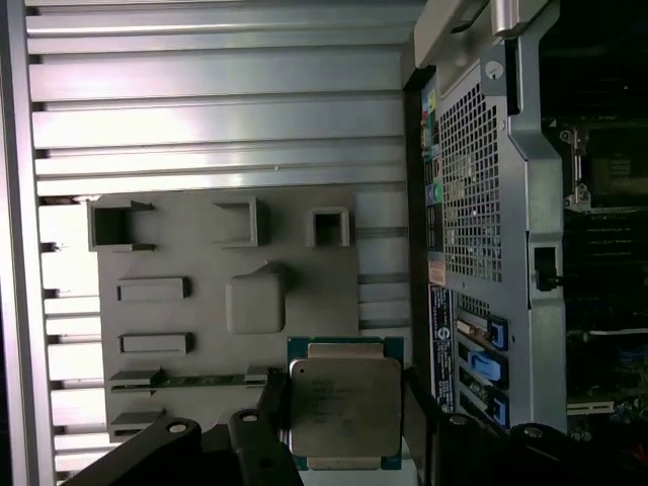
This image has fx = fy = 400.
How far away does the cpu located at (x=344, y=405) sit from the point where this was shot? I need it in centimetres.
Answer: Around 15.1 centimetres
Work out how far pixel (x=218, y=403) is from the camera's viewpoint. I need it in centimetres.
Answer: Around 34.2 centimetres
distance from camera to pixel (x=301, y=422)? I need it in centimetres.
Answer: Around 15.1 centimetres
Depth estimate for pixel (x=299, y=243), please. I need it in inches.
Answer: Around 13.4 inches
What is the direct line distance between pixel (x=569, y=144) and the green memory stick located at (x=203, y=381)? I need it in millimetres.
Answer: Around 361 millimetres
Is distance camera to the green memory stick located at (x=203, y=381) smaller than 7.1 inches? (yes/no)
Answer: No
